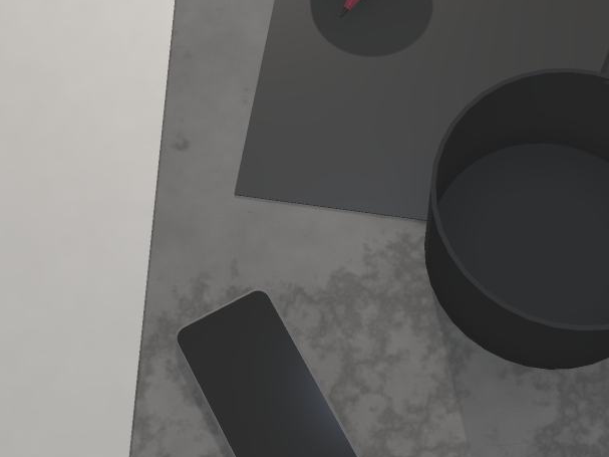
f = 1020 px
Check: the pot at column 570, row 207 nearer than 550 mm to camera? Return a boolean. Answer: false
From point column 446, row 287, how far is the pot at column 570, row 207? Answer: 122 mm
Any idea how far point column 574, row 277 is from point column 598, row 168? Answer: 84 mm
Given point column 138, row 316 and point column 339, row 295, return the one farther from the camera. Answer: point column 138, row 316
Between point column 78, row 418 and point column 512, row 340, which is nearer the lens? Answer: point column 512, row 340
